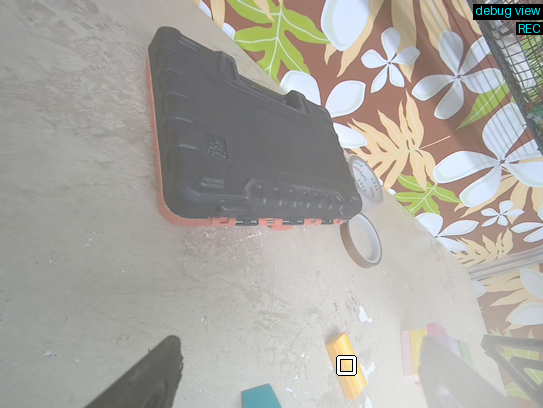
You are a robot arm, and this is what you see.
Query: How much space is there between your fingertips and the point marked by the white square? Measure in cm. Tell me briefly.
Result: About 22 centimeters from the point marked by the white square.
